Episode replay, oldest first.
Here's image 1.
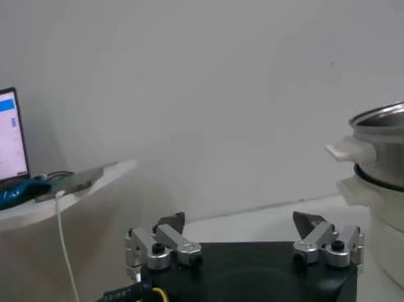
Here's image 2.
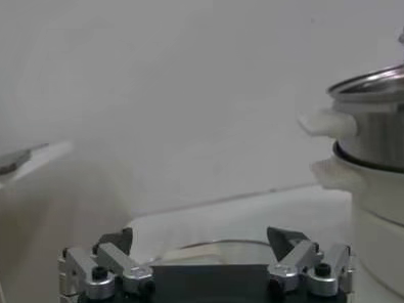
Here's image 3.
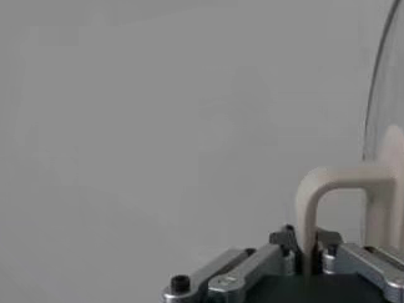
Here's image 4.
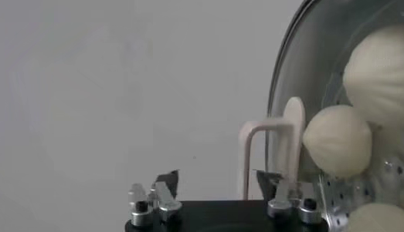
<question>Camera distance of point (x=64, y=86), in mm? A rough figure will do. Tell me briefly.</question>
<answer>Point (x=64, y=86) lies at roughly 519 mm from the camera.</answer>
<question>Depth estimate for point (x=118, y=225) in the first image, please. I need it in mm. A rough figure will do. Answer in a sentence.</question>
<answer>The depth of point (x=118, y=225) in the first image is 834 mm.</answer>
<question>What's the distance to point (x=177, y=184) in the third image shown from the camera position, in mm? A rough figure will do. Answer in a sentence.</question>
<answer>The camera sees point (x=177, y=184) in the third image shown at a depth of 588 mm.</answer>
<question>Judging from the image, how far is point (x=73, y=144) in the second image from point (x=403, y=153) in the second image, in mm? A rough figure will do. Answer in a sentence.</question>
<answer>Between point (x=73, y=144) in the second image and point (x=403, y=153) in the second image, the distance is 659 mm.</answer>
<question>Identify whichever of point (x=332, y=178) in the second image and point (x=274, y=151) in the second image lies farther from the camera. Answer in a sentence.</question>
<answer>Between point (x=332, y=178) in the second image and point (x=274, y=151) in the second image, the more distant from the lens is point (x=274, y=151) in the second image.</answer>
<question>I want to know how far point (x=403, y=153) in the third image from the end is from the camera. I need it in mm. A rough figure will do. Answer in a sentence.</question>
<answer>The z-distance from the camera to point (x=403, y=153) in the third image from the end is 297 mm.</answer>
